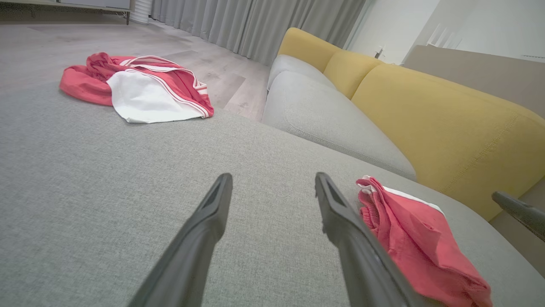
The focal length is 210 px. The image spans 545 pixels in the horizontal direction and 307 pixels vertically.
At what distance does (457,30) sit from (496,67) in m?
0.877

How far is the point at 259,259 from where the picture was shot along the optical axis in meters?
0.192

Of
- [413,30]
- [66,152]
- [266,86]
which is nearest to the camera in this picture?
[66,152]

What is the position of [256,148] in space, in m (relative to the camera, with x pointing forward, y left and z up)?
(0.347, 0.027, 0.008)

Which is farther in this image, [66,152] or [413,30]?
[413,30]

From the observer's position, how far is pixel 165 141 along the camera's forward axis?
277 millimetres

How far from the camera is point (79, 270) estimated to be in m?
0.139

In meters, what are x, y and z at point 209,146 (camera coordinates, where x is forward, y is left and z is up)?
(0.303, 0.091, 0.010)

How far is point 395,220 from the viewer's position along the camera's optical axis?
24.4 cm

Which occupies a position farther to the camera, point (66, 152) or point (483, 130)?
point (483, 130)

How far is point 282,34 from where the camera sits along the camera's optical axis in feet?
11.056

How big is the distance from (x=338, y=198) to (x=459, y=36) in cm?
224.0

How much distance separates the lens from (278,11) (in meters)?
3.233

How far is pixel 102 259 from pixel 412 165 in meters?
0.976

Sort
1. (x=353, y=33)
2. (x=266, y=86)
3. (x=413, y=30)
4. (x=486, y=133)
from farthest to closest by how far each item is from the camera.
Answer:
1. (x=353, y=33)
2. (x=266, y=86)
3. (x=413, y=30)
4. (x=486, y=133)

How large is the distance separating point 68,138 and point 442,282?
43.7cm

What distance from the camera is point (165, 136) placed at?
0.939ft

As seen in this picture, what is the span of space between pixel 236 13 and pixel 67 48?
2.589 metres

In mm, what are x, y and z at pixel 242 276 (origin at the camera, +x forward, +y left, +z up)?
(174, 25, -107)

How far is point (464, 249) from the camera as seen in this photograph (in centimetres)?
32.6

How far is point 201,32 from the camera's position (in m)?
3.387

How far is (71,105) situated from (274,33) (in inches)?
142.69
